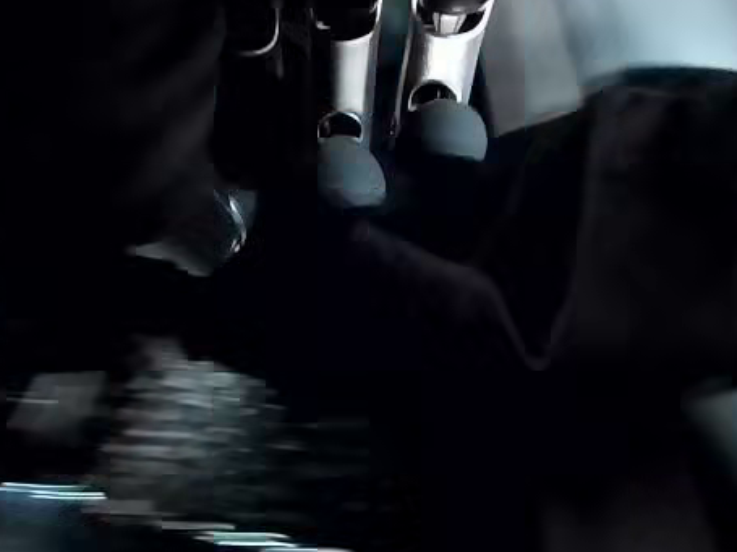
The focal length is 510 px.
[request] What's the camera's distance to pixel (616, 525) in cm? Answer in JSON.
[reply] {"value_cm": 5.3}
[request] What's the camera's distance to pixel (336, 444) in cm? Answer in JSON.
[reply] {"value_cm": 8.3}
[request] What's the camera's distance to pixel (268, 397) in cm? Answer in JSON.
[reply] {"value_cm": 8.6}
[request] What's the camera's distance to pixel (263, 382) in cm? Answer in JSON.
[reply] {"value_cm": 8.8}
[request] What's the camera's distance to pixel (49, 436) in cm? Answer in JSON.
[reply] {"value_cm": 6.6}
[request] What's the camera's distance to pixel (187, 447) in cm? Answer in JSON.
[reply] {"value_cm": 8.2}
